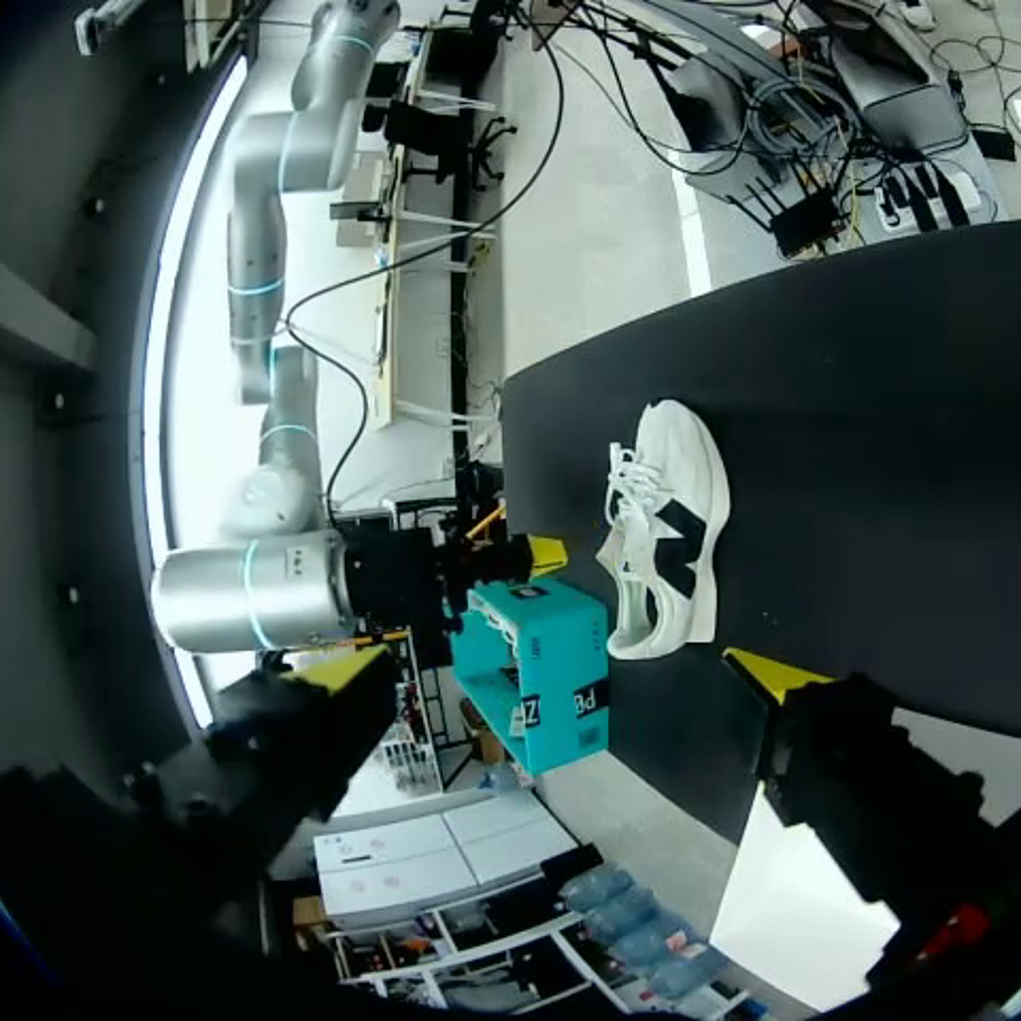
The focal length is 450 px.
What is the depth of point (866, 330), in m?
0.291
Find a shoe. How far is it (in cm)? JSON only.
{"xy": [673, 532], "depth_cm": 45.2}
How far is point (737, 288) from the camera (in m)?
0.408
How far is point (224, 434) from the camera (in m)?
2.587
